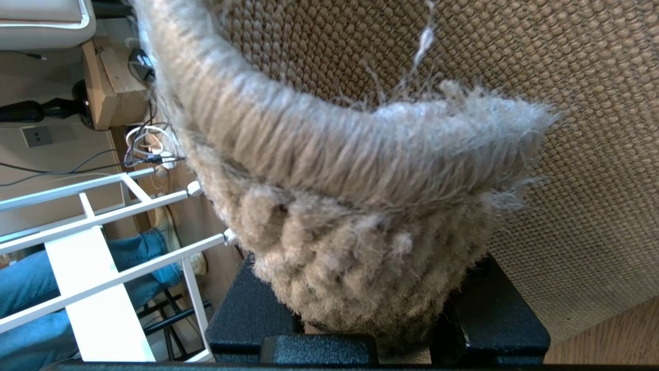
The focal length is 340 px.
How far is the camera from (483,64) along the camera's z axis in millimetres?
118

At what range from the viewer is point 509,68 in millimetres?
118

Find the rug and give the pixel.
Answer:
(360,170)
